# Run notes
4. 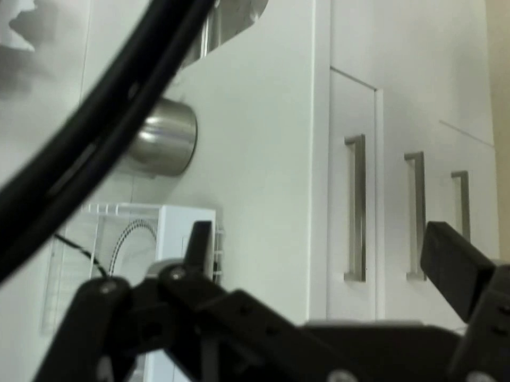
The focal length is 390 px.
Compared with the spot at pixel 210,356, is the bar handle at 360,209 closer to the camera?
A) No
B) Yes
A
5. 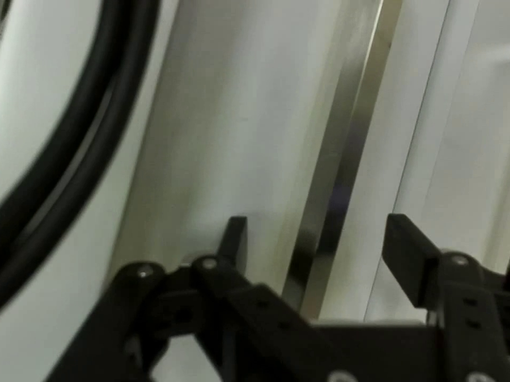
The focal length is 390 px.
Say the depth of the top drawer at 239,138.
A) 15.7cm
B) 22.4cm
A
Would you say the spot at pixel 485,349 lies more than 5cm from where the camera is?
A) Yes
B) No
A
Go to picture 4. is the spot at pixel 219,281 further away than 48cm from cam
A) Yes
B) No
A
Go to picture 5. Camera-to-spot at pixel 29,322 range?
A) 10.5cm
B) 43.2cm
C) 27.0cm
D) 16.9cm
A
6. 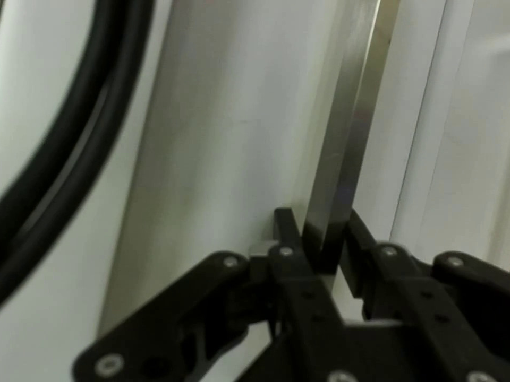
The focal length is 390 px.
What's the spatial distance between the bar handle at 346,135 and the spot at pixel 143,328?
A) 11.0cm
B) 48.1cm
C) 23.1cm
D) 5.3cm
A
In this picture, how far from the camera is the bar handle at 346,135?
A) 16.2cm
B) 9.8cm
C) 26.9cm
A
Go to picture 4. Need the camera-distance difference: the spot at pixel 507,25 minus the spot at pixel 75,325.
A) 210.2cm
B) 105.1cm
B
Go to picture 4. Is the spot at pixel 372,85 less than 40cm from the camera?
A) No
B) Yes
A
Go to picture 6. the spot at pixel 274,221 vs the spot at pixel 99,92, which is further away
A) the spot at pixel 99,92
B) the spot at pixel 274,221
B
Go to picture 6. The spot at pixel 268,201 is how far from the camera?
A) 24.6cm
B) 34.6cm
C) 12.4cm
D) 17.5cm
D
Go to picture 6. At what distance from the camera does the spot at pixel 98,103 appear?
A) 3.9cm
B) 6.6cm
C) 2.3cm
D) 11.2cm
D
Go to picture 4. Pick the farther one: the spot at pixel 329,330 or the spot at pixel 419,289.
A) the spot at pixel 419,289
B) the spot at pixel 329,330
A
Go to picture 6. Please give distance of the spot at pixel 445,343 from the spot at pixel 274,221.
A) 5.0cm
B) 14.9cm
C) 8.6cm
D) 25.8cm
C
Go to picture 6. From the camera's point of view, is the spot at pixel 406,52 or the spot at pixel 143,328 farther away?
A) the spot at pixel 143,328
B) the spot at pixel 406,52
B
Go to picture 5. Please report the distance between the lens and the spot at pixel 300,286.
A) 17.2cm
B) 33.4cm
A
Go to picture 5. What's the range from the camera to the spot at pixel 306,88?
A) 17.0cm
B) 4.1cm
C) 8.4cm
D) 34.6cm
A
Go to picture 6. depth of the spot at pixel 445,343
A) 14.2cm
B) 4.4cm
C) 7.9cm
C
